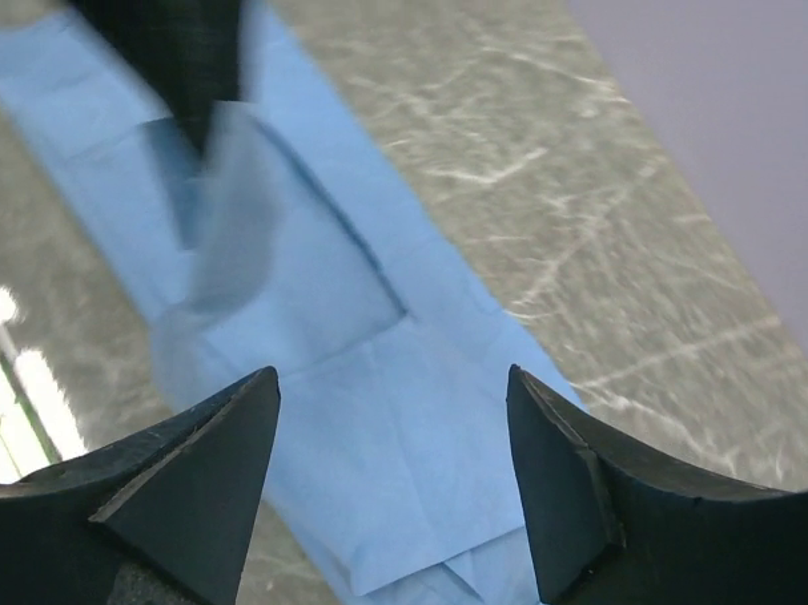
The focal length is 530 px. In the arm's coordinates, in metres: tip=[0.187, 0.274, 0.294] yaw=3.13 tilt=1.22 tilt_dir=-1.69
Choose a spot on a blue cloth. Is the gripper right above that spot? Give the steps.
Blue cloth: pixel (296, 258)
Spot straight below the gripper: (295, 452)
Error right in the picture ≈ -0.013 m
Error up in the picture ≈ 0.160 m
Picture right, in the arm's axes = (cos(yaw), sin(yaw)) = (cos(3.13), sin(3.13)) = (-1.000, 0.012)
Picture up, in the arm's axes = (-sin(yaw), cos(yaw)) = (-0.012, -1.000)
Move = error right × picture right + error up × picture up = -0.013 × (-1.000, 0.012) + 0.160 × (-0.012, -1.000) = (0.011, -0.160) m
Goal = tip + move = (0.187, 0.274) + (0.011, -0.160) = (0.198, 0.114) m
Length of the move = √(0.011² + (-0.160)²) = 0.160 m
Lined up (within 0.02 m)? 0.160 ≥ 0.02, so no
